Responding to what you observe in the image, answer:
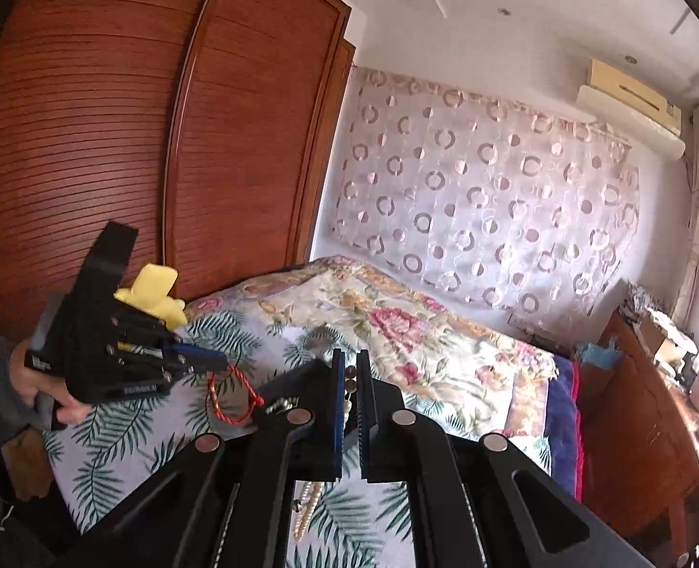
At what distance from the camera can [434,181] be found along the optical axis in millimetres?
1955

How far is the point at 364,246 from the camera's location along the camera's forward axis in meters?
2.38

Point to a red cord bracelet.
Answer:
(231, 397)

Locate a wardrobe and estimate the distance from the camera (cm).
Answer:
(114, 156), 59.9 cm

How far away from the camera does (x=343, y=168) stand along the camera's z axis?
227.6 cm

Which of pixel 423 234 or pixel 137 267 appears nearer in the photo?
pixel 137 267

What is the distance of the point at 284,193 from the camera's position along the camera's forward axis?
130.9 centimetres

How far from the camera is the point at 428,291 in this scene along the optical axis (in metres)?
2.20

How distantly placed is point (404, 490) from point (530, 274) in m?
1.92

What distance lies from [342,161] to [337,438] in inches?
95.54

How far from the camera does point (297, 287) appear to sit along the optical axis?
1.23 m

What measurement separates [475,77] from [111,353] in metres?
2.35

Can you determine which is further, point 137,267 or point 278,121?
point 278,121

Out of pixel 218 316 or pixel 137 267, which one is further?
pixel 137 267

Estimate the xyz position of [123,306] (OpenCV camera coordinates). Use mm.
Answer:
(-207, 20, 209)

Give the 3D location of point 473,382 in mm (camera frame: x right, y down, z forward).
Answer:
(452, 359, 958)

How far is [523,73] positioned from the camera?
138.2cm

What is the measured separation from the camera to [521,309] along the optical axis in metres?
1.85

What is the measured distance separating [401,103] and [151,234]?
6.302ft
